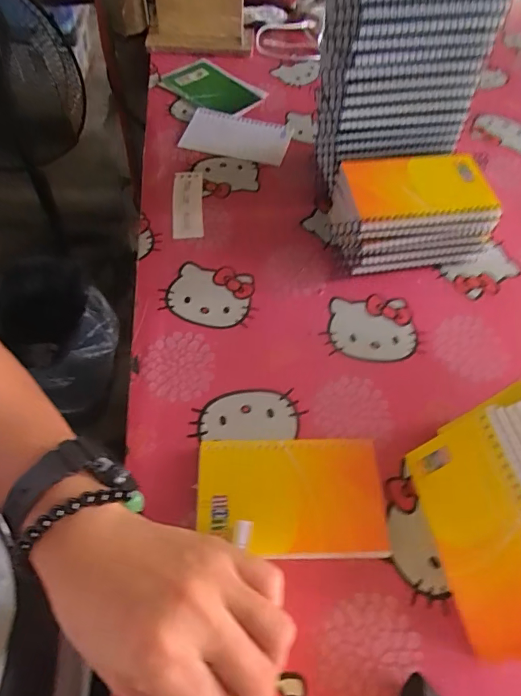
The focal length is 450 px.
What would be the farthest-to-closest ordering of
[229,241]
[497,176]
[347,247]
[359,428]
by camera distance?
[497,176] > [229,241] > [347,247] > [359,428]

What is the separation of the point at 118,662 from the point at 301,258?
0.366 metres

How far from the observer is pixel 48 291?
1029 mm

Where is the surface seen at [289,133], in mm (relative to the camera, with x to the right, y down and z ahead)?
(37, -270, 567)

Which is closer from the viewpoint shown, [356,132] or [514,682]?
[514,682]

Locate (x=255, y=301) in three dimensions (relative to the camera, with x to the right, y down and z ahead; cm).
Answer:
(-0.5, -4.4, 42.5)

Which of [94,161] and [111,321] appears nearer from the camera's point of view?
[111,321]

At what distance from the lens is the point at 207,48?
2.271 feet

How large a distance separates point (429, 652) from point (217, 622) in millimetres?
172

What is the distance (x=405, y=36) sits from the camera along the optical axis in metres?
0.374

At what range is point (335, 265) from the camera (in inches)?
17.52

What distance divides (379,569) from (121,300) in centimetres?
143.0

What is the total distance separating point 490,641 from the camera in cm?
26.5

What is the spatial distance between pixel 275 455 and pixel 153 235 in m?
0.269

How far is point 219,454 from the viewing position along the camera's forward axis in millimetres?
335

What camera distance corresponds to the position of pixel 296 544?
30.3cm

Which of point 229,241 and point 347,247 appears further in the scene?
point 229,241

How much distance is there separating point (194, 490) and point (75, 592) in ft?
0.454

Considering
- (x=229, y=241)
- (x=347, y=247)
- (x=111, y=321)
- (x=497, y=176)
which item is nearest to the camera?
(x=347, y=247)

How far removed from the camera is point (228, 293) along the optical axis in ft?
1.401

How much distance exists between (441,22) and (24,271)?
96.0 centimetres

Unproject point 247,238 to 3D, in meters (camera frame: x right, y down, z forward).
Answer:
(-0.014, -0.115, 0.473)

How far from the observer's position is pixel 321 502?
0.317 meters
